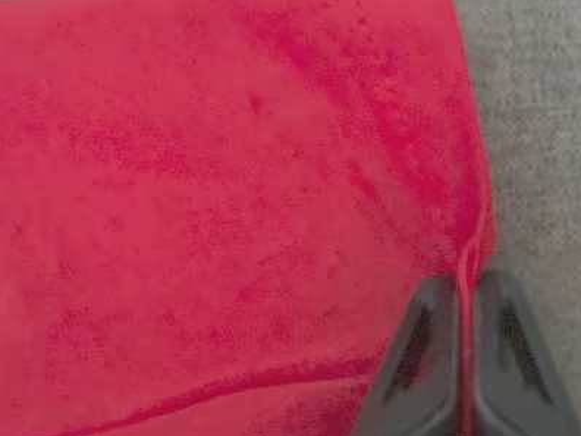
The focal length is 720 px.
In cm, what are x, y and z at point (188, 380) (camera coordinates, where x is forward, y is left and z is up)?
(10.6, 1.4, -2.3)

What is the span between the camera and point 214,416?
102 millimetres

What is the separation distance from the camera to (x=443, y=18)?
0.339 ft

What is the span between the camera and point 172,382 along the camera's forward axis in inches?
4.20

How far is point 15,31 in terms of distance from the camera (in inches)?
5.14

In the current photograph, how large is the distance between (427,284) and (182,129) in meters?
0.046

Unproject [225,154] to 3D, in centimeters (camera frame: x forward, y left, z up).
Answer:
(11.3, 0.9, 0.9)

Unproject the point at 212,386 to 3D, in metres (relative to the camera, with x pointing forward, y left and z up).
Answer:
(0.105, 0.011, -0.024)

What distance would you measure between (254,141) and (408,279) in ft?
0.104

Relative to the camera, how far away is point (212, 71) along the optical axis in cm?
11.7

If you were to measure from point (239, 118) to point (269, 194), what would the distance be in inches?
0.51

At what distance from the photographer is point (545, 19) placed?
0.105 metres

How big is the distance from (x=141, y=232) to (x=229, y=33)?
3.3 centimetres

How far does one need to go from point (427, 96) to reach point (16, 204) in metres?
0.064

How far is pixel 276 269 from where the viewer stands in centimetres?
10.6

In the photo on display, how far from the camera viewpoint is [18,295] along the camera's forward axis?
118 millimetres

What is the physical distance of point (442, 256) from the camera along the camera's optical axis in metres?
0.098
